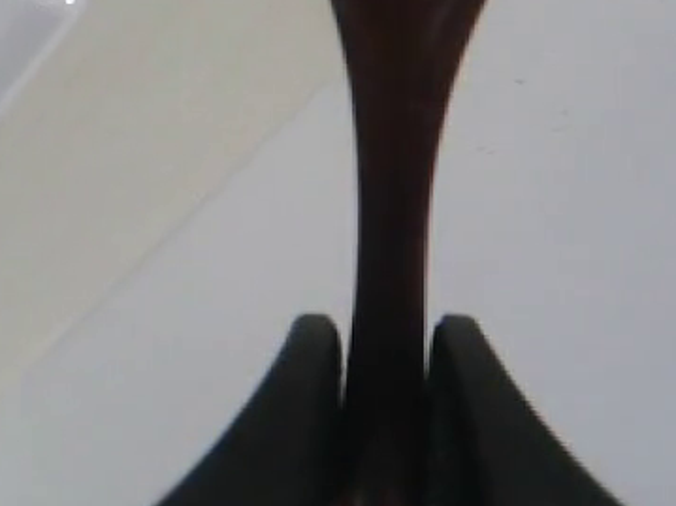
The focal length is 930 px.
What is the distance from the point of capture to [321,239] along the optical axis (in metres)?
0.71

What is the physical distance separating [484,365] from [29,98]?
0.30 meters

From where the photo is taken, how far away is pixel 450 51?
101 mm

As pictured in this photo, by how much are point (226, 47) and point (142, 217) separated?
7.56 inches

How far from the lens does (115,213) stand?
566 millimetres

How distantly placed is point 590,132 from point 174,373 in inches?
16.69

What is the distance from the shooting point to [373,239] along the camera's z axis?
0.341ft

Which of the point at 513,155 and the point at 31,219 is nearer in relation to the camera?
the point at 31,219

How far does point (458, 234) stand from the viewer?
25.54 inches

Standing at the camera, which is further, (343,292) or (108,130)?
(343,292)

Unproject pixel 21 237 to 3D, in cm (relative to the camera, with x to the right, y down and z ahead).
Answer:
(-16.3, -0.9, 49.6)

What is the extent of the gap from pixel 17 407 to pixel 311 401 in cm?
78.1

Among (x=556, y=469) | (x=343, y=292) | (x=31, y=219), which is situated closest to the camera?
(x=556, y=469)

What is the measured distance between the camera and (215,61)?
461 mm

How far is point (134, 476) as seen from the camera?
2.658 feet

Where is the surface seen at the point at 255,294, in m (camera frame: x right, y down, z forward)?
(-0.066, 0.033, 0.759)

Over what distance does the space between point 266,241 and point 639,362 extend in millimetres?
299

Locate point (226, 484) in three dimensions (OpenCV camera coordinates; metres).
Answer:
(-0.009, 0.019, 0.083)

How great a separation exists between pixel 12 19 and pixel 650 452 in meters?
0.48

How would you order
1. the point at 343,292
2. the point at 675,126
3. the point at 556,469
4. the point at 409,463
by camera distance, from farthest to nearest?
1. the point at 343,292
2. the point at 675,126
3. the point at 409,463
4. the point at 556,469

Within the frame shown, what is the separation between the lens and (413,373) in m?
0.11

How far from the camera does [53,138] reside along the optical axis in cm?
41.2
